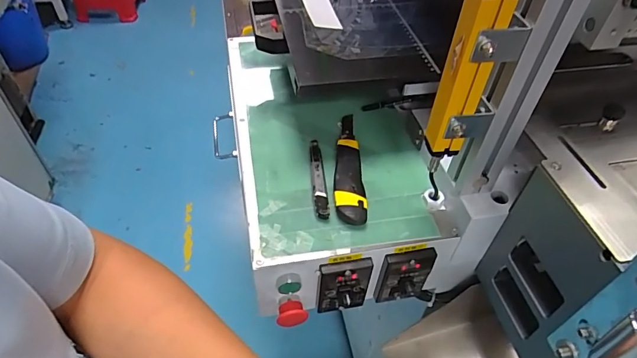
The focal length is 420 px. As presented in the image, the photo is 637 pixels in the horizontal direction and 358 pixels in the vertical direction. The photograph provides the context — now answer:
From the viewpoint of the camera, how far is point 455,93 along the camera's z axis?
0.386 meters

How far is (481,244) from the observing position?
52.8 cm

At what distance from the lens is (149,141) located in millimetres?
2009

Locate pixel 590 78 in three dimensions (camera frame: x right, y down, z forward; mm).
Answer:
(379, -141, 582)

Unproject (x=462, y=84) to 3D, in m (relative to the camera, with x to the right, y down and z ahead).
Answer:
(0.130, -0.086, 0.377)

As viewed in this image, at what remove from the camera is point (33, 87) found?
217.2cm

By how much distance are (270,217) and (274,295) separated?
0.316 ft

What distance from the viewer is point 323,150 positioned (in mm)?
595

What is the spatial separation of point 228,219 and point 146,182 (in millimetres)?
426

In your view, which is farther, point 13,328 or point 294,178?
point 294,178

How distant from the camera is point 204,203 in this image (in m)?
1.960

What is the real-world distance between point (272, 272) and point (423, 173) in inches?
9.48

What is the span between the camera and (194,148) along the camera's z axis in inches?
78.84

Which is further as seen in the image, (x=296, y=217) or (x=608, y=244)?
(x=296, y=217)

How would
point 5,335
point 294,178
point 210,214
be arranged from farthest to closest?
point 210,214
point 294,178
point 5,335

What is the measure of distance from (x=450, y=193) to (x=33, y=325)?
44.4 cm

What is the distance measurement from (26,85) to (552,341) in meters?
2.631

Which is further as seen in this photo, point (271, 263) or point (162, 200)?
point (162, 200)

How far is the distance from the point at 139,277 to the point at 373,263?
26.1 centimetres

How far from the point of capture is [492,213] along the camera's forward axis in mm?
475

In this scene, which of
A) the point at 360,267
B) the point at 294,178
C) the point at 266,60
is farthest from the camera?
the point at 266,60

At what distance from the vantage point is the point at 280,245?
0.477 metres

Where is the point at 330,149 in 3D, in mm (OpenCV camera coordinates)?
(16, -42, 594)
